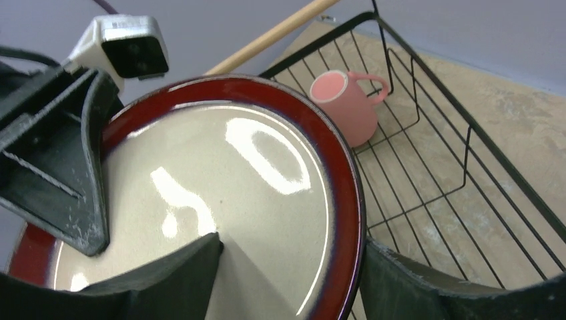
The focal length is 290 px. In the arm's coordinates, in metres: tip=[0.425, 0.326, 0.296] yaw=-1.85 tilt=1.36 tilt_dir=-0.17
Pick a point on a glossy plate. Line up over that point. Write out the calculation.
Glossy plate: pixel (229, 163)
Where the gripper would land: (283, 235)
Gap right in the picture ≈ -0.025 m
Gap up in the picture ≈ 0.042 m
Picture right, in the arm's axes = (cos(yaw), sin(yaw)) = (cos(-1.85), sin(-1.85)) = (-0.276, -0.961)
Picture up, in the arm's axes = (-sin(yaw), cos(yaw)) = (0.961, -0.276)
Move = gap right × picture right + gap up × picture up = -0.025 × (-0.276, -0.961) + 0.042 × (0.961, -0.276) = (0.047, 0.012) m
Target = tip + move = (0.425, 0.326) + (0.047, 0.012) = (0.472, 0.338) m
Distance to move = √(0.047² + 0.012²) = 0.049 m
Lined up before the move (within 0.02 m)? 0.049 ≥ 0.02, so no
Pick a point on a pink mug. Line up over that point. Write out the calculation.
Pink mug: pixel (336, 93)
Where the gripper would land: (283, 235)
Gap right in the picture ≈ 0.004 m
Gap up in the picture ≈ 0.241 m
Picture right, in the arm's axes = (cos(yaw), sin(yaw)) = (cos(-1.85), sin(-1.85)) = (-0.276, -0.961)
Picture up, in the arm's axes = (-sin(yaw), cos(yaw)) = (0.961, -0.276)
Move = gap right × picture right + gap up × picture up = 0.004 × (-0.276, -0.961) + 0.241 × (0.961, -0.276) = (0.230, -0.070) m
Target = tip + move = (0.425, 0.326) + (0.230, -0.070) = (0.655, 0.256) m
Distance to move = √(0.230² + (-0.070)²) = 0.240 m
Lined up before the move (within 0.02 m)? 0.240 ≥ 0.02, so no
